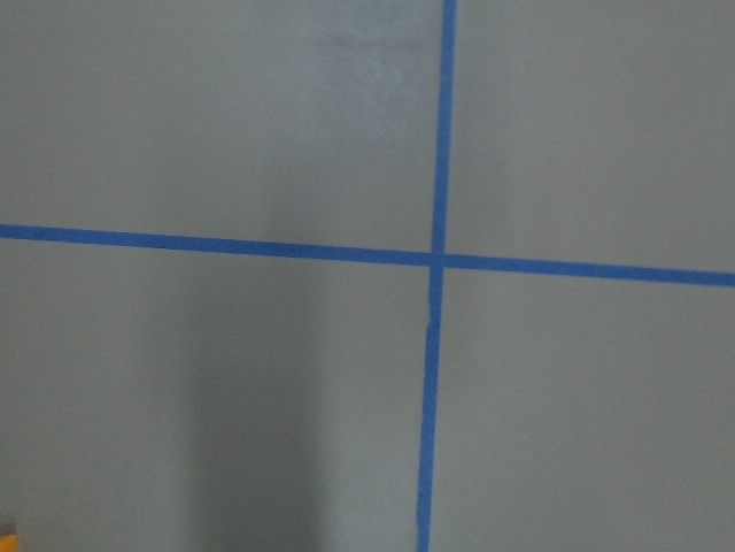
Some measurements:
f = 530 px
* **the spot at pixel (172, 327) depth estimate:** 37.6 centimetres
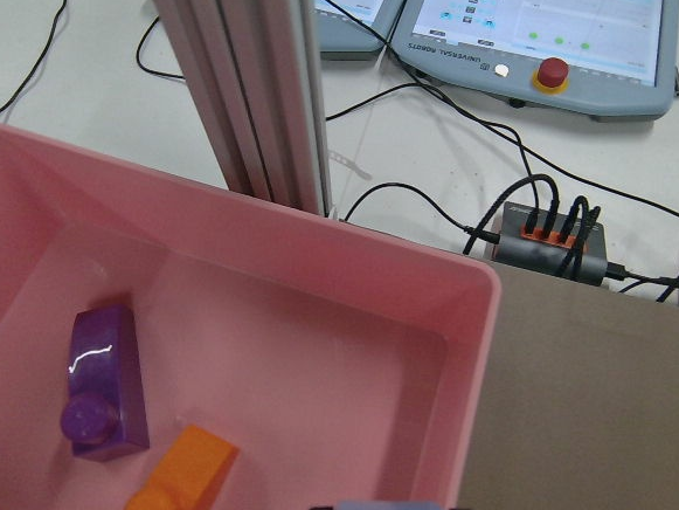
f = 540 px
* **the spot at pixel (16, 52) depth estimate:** 64.9 centimetres
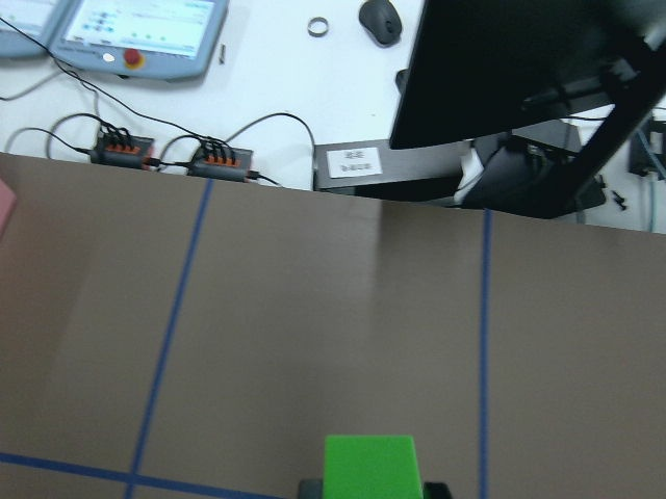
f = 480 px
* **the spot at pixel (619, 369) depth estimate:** 60.1 centimetres
